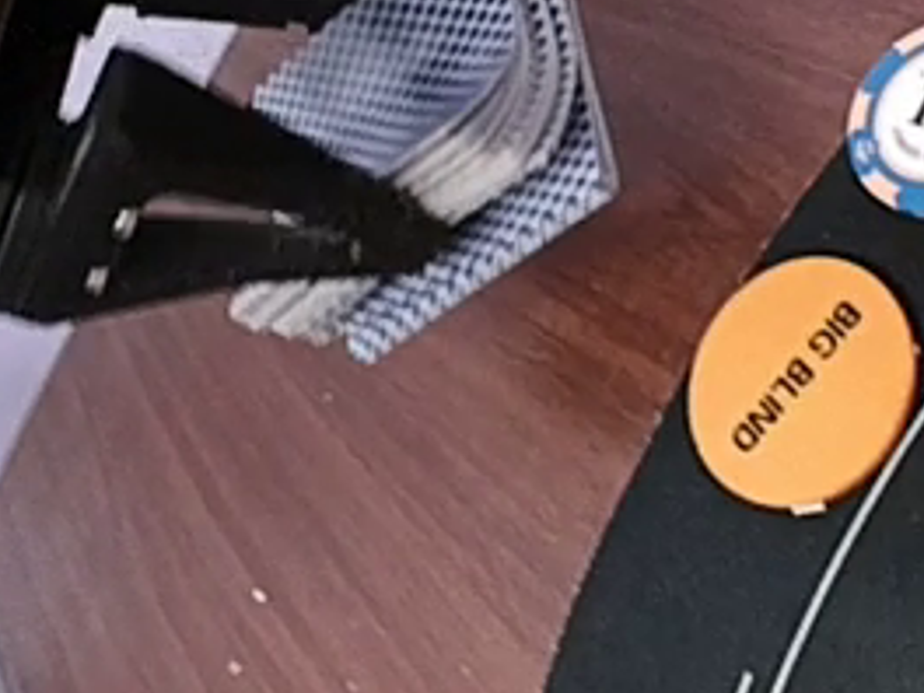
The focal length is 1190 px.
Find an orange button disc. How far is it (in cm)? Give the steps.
Location: (803, 379)
Edges: (731, 492), (875, 276)
Size in the image = √((875 − 731)² + (492 − 276)²) = 260 px
Real size ≈ 4.9 cm
Distance = focal length × real size ÷ size in the image = 1190 × 4.9 ÷ 260 = 22.4 cm
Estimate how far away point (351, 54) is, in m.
0.241
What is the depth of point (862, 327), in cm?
21.5
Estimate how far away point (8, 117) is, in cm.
17.1
